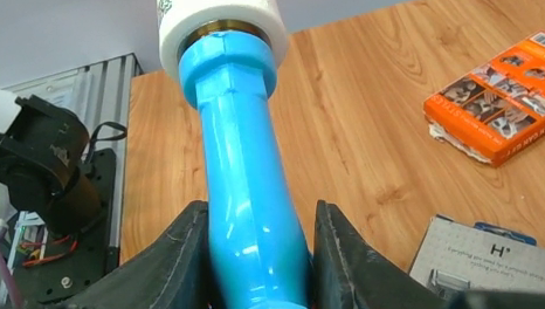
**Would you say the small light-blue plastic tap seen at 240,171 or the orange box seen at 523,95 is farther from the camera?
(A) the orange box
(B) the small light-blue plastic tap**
(A)

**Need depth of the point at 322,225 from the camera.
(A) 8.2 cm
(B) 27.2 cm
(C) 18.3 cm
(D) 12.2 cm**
(D)

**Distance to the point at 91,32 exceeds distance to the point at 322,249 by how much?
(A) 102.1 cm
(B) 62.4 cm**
(B)

